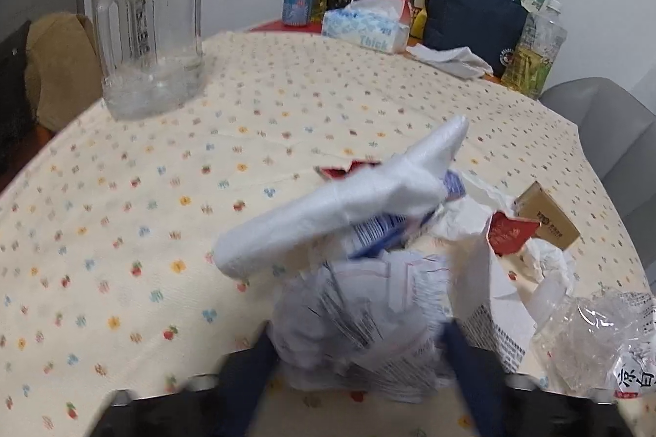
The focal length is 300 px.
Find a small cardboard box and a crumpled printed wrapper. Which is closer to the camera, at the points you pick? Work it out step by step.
Small cardboard box: at (548, 218), depth ≈ 17.7 cm
Crumpled printed wrapper: at (360, 320), depth ≈ 9.8 cm
Comparison: 9.8 < 17.7
Answer: crumpled printed wrapper
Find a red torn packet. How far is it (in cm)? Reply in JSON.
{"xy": [509, 232], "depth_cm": 15.0}
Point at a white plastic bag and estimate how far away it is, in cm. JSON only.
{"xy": [350, 198], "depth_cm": 8.5}
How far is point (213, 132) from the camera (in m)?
0.21
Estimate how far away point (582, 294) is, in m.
0.18
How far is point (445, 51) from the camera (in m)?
0.52
